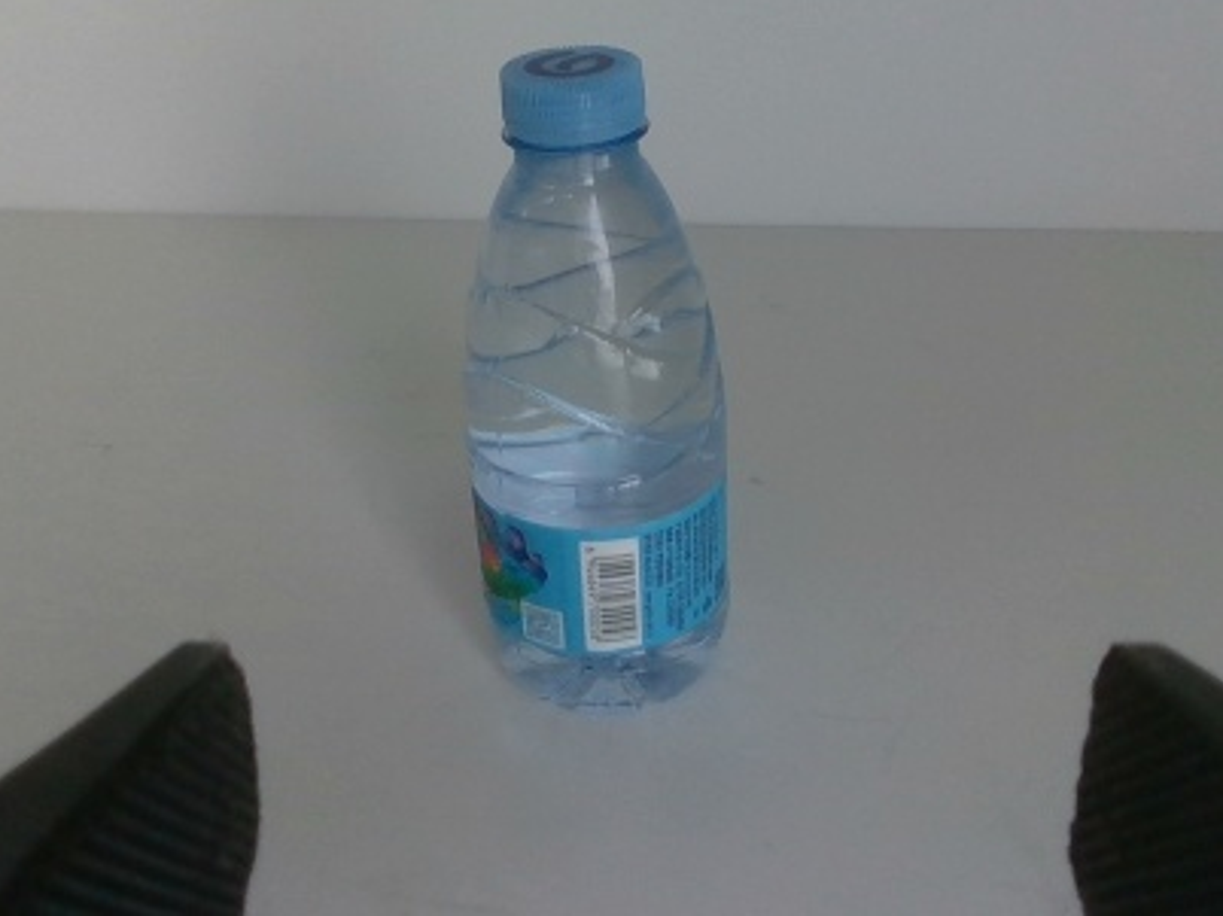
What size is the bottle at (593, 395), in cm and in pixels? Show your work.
Physical span ≈ 16.5 cm
Opposite edges: (578, 47), (608, 706)
Span in pixels = sqrt((608 - 578)^2 + (706 - 47)^2) = 660 px
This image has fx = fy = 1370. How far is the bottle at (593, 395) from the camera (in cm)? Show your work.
Distance = focal length * physical span / span in pixels = 1370 * 16.5 / 660 = 34.2 cm
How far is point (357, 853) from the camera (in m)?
0.318
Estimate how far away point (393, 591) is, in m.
0.408
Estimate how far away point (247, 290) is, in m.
0.613
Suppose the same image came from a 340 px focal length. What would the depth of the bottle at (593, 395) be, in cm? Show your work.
Distance = focal length * physical span / span in pixels = 340 * 16.5 / 660 = 8.5 cm
